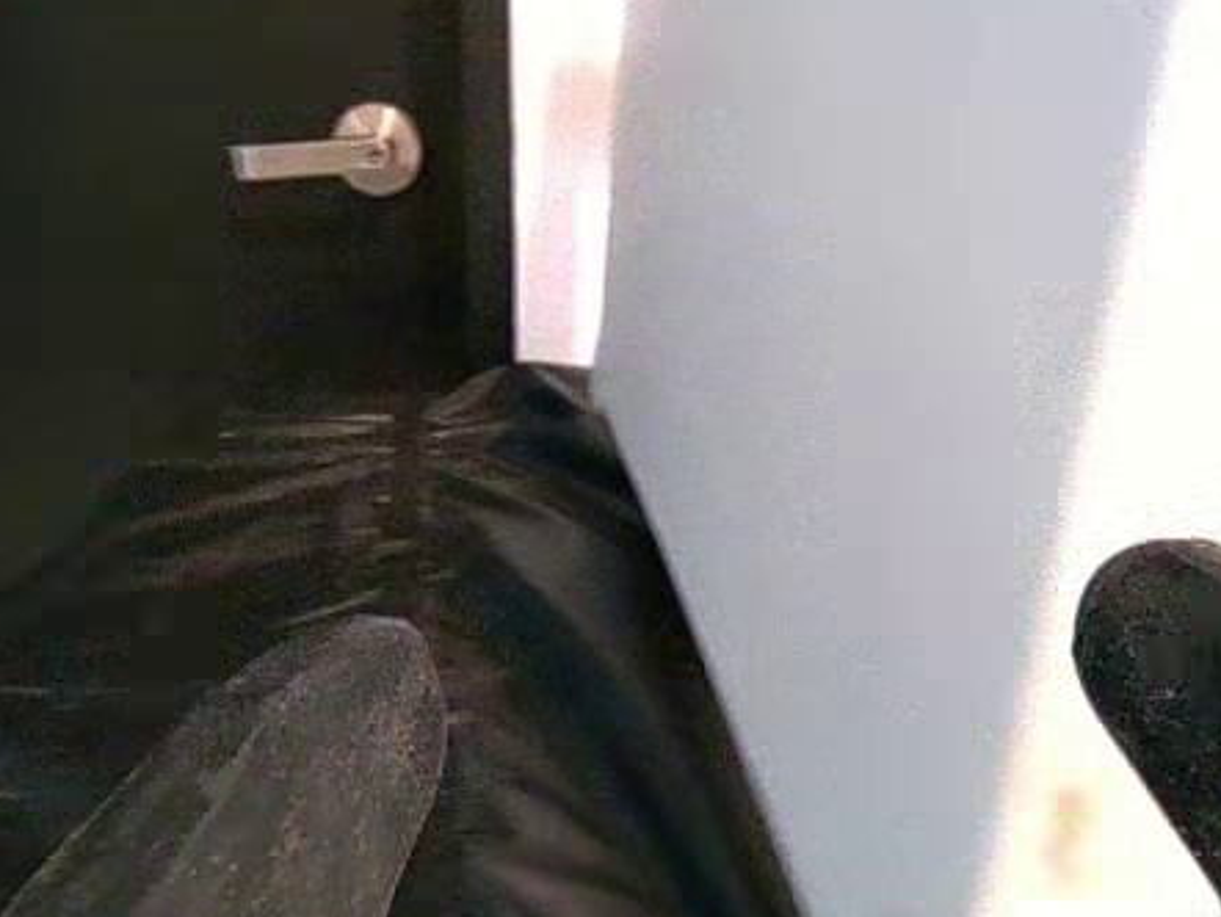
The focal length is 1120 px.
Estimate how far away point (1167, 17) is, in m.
0.133
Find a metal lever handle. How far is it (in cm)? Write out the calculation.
Location: (330, 153)
Endpoints: (230, 150), (421, 150)
Apparent size = 421 - 230 = 191 px
Real size ~ 13.2 cm
Distance = focal length * real size / apparent size = 1120 * 13.2 / 191 = 77.4 cm
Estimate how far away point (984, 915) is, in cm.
16.7
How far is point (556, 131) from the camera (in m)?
0.743
